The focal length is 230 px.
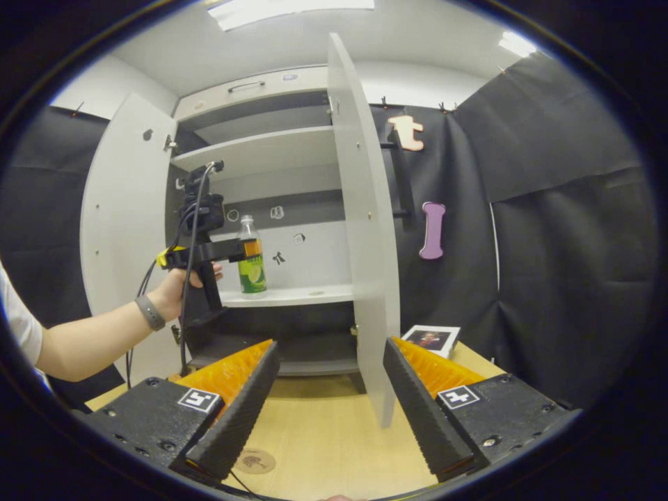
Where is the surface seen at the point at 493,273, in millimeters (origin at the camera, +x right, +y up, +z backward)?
(801, -121, -902)

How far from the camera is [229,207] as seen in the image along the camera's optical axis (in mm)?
715

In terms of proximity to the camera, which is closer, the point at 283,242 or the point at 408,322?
the point at 283,242

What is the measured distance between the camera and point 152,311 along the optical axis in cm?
22.4

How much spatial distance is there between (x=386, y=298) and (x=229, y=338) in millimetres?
661

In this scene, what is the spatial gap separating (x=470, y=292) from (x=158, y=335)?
1.207 metres

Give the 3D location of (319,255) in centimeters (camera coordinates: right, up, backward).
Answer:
(-4.9, -2.0, -73.5)

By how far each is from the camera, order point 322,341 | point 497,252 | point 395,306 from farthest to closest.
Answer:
point 497,252
point 322,341
point 395,306

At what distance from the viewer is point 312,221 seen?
731mm

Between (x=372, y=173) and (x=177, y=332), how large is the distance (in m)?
0.600

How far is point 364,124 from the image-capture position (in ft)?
0.675

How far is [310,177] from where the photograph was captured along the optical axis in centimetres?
72.1

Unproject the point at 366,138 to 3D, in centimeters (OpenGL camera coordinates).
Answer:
(3.5, 13.3, -20.5)

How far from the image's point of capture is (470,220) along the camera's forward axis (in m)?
0.917

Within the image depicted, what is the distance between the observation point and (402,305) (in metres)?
0.925

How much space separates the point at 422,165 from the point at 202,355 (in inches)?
48.13

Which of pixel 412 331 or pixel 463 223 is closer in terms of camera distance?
pixel 412 331

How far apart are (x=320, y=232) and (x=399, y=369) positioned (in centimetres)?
64.6

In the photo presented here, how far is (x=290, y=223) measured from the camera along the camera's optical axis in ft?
2.388

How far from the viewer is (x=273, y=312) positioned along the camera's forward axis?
2.435 feet

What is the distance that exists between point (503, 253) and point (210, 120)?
131.1 cm

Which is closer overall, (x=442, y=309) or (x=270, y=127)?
(x=270, y=127)

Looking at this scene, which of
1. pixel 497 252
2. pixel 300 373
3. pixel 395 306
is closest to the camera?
pixel 395 306
